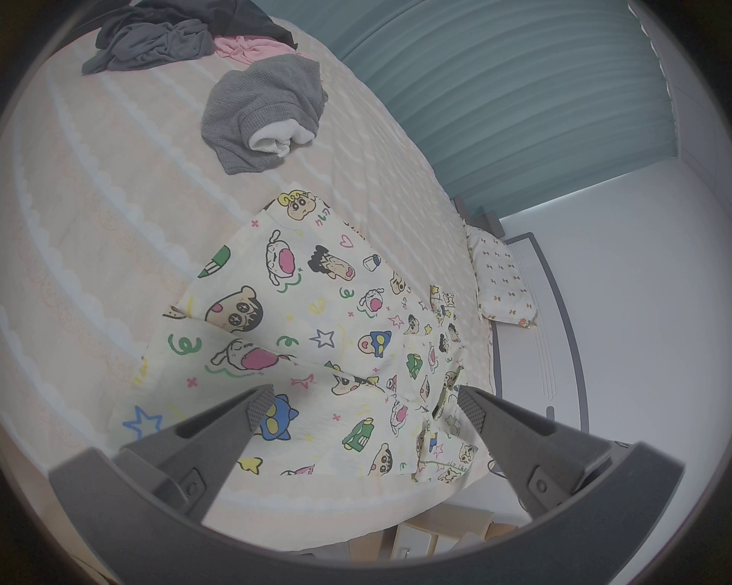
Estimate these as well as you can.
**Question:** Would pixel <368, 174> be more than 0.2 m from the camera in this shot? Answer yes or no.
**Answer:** Yes

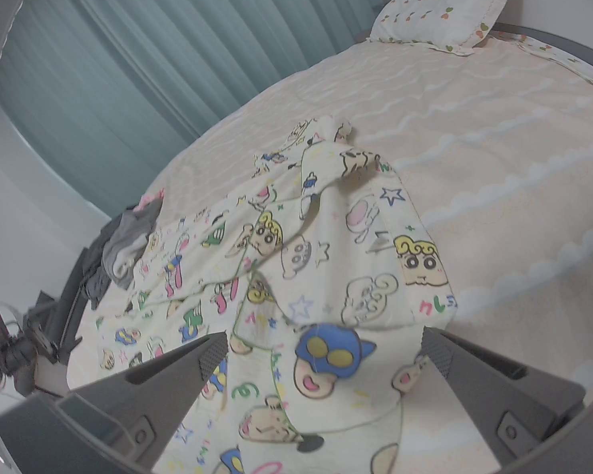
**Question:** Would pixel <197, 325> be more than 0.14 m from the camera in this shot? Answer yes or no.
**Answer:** Yes

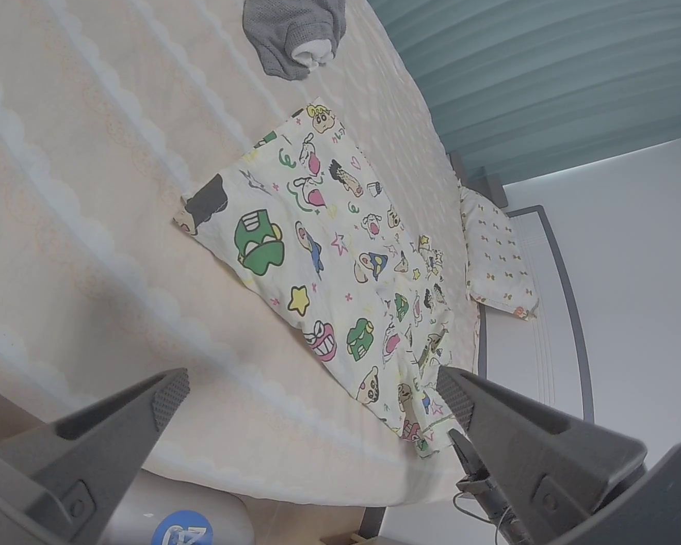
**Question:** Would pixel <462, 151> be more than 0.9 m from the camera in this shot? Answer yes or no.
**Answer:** Yes

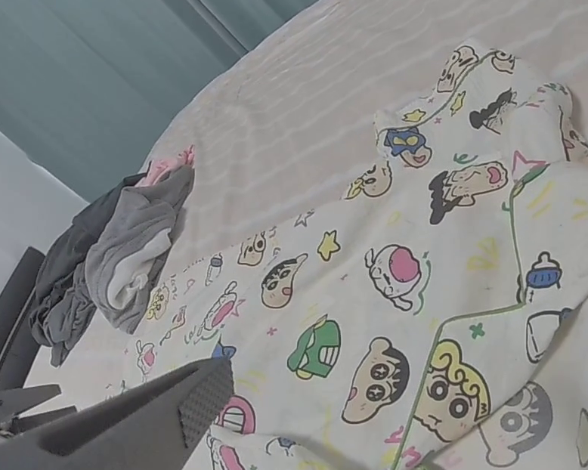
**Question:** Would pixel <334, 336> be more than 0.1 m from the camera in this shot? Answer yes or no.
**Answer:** Yes

